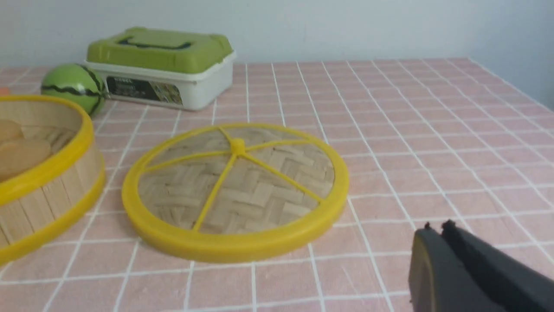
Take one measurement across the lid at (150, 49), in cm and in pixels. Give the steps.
Real size ~ 19.2 cm
Endpoints: (91, 44), (227, 56)
Size in pixels = sqrt((227 - 91)**2 + (56 - 44)**2) = 137 px
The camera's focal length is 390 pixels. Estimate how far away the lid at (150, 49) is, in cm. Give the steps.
Depth = focal length * real size / size in pixels = 390 * 19.2 / 137 = 54.7 cm
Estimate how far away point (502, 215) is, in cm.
36.3
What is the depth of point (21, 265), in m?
0.313
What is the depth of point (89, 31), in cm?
74.2
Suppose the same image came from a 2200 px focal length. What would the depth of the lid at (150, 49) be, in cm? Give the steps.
Depth = focal length * real size / size in pixels = 2200 * 19.2 / 137 = 308.3 cm
